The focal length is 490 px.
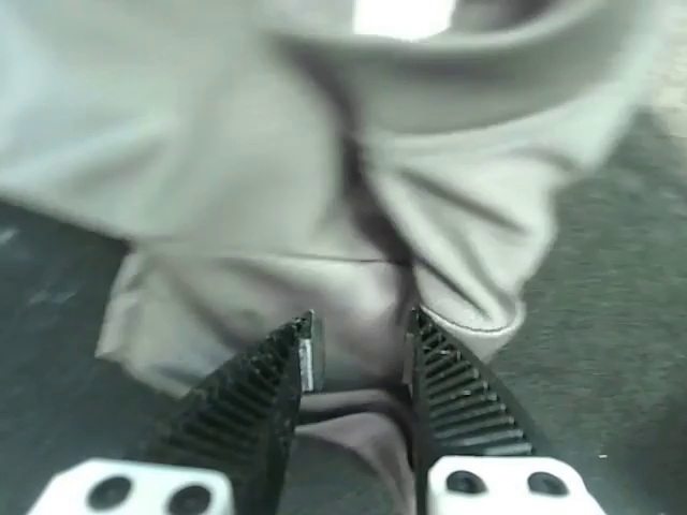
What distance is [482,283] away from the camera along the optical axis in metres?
0.134

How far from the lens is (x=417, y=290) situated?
0.137 m

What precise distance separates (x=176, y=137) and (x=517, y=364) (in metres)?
0.122

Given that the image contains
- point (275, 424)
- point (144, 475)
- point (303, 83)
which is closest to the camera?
point (144, 475)

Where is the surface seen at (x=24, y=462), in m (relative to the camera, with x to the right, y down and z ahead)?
(-0.118, 0.080, 0.182)

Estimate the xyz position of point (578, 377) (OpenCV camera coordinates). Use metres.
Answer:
(0.076, 0.040, 0.156)

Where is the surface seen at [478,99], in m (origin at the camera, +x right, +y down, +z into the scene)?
(0.035, -0.038, 0.123)

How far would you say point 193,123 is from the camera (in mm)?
130

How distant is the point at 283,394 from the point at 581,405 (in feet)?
0.351

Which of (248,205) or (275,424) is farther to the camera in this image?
(248,205)

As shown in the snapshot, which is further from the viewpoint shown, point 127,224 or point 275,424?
point 127,224

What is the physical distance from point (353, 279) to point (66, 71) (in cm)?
9.3

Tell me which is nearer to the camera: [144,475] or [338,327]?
[144,475]

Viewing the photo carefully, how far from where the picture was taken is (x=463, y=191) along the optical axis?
5.04 inches

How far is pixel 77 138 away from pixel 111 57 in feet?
0.077

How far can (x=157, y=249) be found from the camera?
5.45 inches

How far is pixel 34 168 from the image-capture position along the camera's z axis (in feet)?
0.435

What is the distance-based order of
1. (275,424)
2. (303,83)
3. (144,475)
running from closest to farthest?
(144,475), (275,424), (303,83)

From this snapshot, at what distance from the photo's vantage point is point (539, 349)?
0.152m

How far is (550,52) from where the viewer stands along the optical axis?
11.6cm

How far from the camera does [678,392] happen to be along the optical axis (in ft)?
0.516

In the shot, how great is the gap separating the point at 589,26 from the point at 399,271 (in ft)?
0.246
